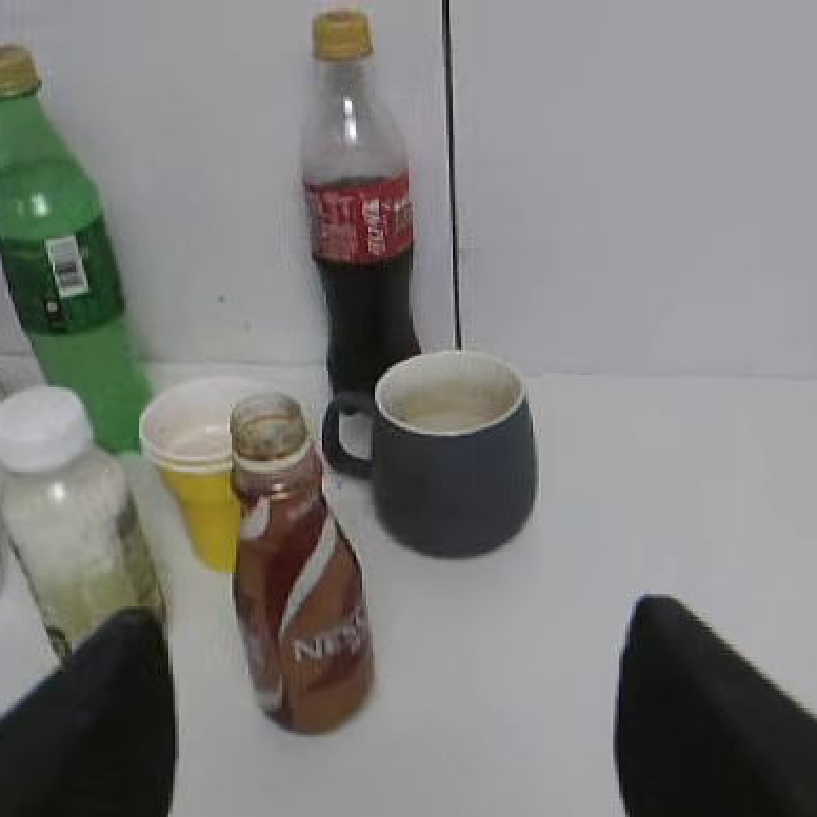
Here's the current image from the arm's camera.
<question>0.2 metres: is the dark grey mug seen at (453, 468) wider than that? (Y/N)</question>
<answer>N.</answer>
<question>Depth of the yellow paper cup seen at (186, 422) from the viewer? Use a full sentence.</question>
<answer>In camera coordinates, the yellow paper cup seen at (186, 422) has a depth of 0.537 metres.</answer>
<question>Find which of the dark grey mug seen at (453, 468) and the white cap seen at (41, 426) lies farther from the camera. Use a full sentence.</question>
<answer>Comparing the white cap seen at (41, 426) and the dark grey mug seen at (453, 468), the more distant object is the dark grey mug.</answer>
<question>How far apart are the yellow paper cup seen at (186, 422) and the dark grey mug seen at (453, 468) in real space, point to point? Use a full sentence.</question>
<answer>distance from the yellow paper cup seen at (186, 422) to the dark grey mug seen at (453, 468) is roughly 0.144 metres</answer>
